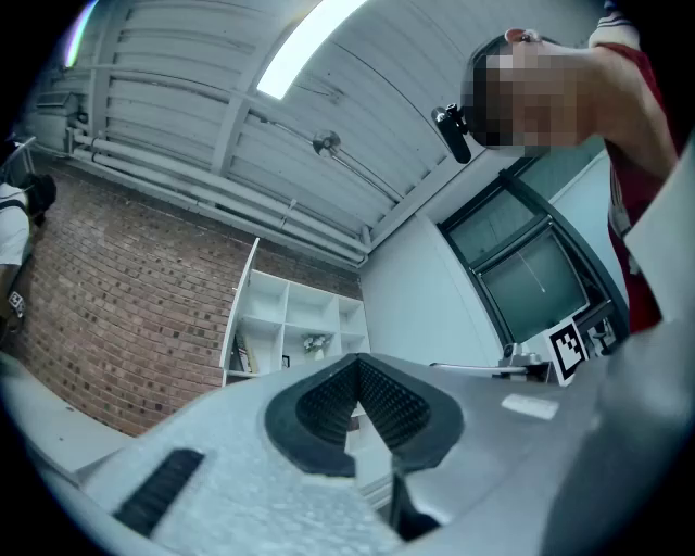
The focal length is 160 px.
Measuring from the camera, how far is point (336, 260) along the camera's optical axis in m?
1.992

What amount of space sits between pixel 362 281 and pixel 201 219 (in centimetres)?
191.3

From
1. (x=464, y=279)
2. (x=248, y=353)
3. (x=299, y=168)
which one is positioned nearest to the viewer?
(x=248, y=353)

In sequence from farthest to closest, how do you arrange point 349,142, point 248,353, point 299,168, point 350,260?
point 350,260
point 299,168
point 349,142
point 248,353

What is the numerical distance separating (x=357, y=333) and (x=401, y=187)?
1.569 metres

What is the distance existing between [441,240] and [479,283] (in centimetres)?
50.9

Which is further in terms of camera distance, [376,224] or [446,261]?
[376,224]

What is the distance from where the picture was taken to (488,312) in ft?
3.375

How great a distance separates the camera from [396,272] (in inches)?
66.45

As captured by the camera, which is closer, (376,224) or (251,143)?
(251,143)

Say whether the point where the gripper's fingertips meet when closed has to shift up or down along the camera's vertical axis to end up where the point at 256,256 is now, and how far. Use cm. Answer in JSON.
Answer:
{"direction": "up", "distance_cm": 23.3}

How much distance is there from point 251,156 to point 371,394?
1.875m

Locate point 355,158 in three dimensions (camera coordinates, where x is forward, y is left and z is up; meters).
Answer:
(1.350, -0.051, 1.115)

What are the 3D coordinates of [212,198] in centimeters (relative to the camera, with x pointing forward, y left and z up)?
(108.4, 118.4, 67.0)

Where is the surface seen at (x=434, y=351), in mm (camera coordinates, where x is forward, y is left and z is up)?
(1095, -640, -571)

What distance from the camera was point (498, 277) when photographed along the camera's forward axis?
112.2 cm

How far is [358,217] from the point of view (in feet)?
6.317

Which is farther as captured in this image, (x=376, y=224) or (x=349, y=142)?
(x=376, y=224)

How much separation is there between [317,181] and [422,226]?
116.9 centimetres

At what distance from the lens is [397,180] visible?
1567 millimetres

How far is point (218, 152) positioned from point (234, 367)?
1601 mm

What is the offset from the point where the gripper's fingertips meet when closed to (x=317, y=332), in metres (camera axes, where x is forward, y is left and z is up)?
(1.023, 0.242, -0.358)

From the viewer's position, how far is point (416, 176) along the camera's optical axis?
60.27 inches

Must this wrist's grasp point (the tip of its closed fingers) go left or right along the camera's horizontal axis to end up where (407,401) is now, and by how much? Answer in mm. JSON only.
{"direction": "right", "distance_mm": 20}

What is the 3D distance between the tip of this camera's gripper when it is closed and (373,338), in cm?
165.9

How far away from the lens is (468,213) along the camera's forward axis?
1.481 meters

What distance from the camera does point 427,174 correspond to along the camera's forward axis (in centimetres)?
151.0
